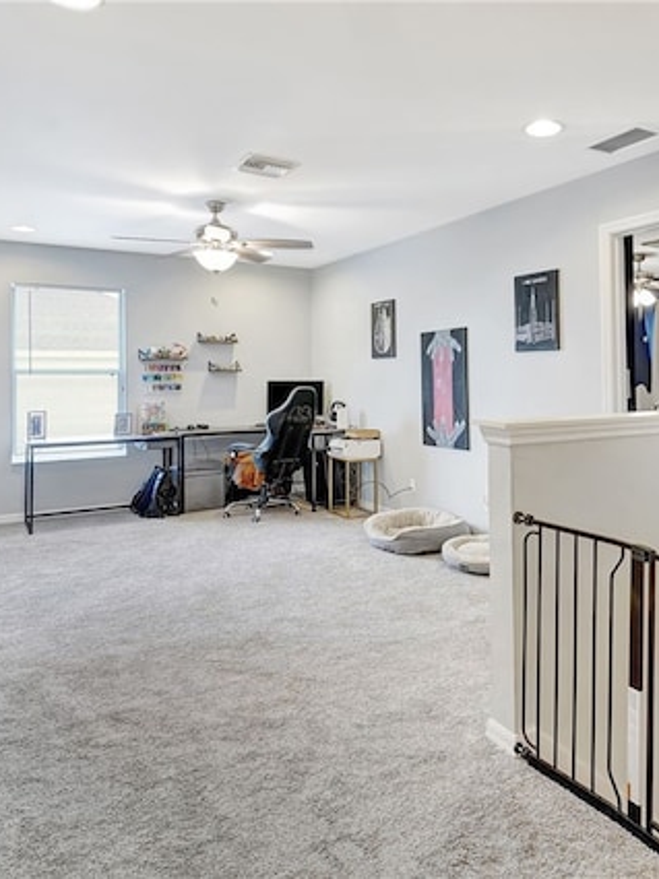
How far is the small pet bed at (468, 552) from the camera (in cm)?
472.3
